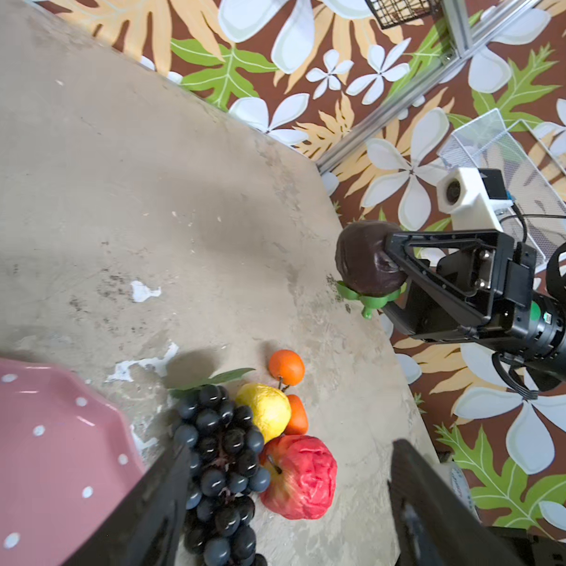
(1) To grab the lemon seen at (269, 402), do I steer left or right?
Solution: left
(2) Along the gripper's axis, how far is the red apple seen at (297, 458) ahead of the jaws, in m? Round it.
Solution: 0.13
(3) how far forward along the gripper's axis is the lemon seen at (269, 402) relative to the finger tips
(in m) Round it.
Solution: 0.16
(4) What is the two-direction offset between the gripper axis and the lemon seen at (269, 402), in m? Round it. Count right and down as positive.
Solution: (-0.02, 0.14)
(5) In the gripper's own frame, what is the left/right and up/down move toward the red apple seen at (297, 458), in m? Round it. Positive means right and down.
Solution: (0.01, 0.18)
